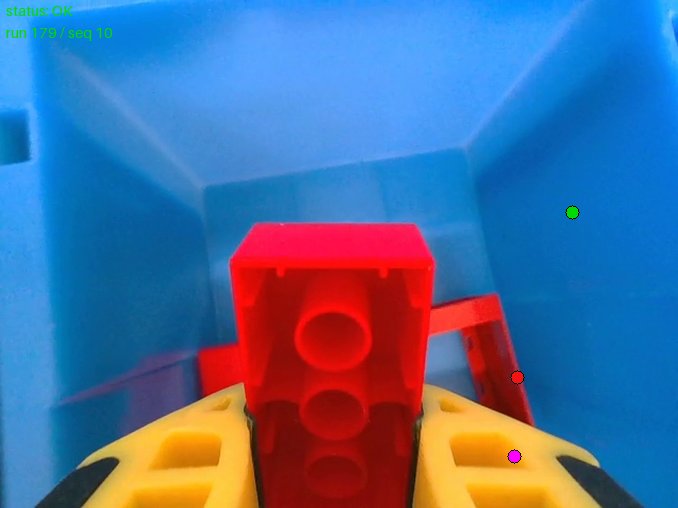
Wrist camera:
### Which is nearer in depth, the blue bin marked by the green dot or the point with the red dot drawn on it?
the blue bin marked by the green dot

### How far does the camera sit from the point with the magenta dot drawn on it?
62 mm

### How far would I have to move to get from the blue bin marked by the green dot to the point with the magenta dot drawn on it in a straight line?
92 mm

